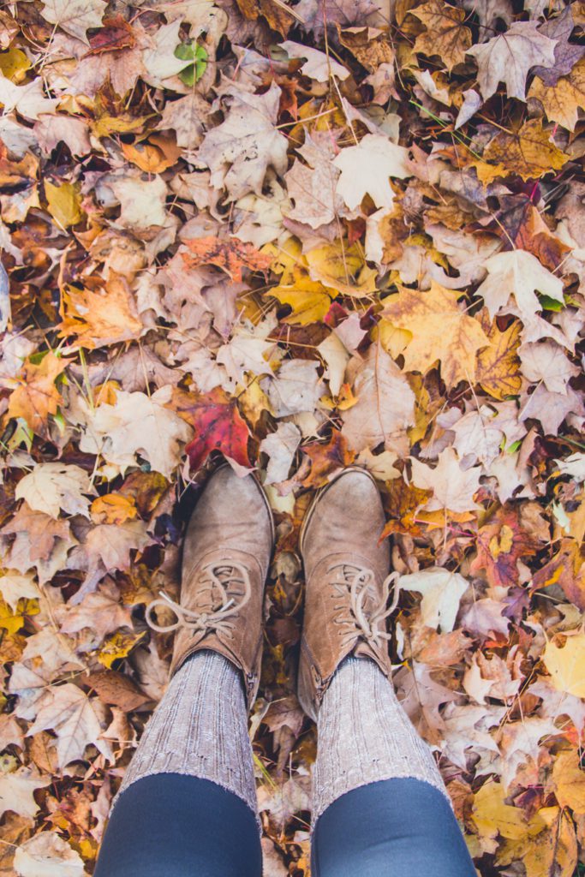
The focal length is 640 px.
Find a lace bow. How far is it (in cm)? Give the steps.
Position in the image: (216, 615)
Edge pixels: (153, 629), (249, 580)
Span in the image = sqrt((249 - 153)^2 + (629 - 580)^2) = 108 px
Physical span ≈ 11.1 cm
Distance = focal length * physical span / span in the image = 640 * 11.1 / 108 = 65.8 cm
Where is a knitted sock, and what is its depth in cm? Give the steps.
Position in the image: (199, 729)
Edge pixels: (194, 774), (210, 652)
Span in the image = sqrt((210 - 194)^2 + (774 - 652)^2) = 123 px
Physical span ≈ 10.0 cm
Distance = focal length * physical span / span in the image = 640 * 10.0 / 123 = 52.0 cm
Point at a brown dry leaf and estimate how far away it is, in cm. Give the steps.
Position in the image: (379, 404)
Edge pixels: (373, 447), (382, 348)
Span in the image = sqrt((382 - 373)^2 + (447 - 348)^2) = 99 px
Physical span ≈ 10.1 cm
Distance = focal length * physical span / span in the image = 640 * 10.1 / 99 = 65.3 cm
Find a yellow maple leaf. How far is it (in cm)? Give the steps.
Position in the image: (437, 332)
Edge pixels: (400, 289), (474, 378)
Span in the image = sqrt((474 - 400)^2 + (378 - 289)^2) = 116 px
Physical span ≈ 11.2 cm
Distance = focal length * physical span / span in the image = 640 * 11.2 / 116 = 61.8 cm
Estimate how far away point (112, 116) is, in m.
0.640
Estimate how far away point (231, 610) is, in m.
0.648
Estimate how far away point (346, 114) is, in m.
0.619
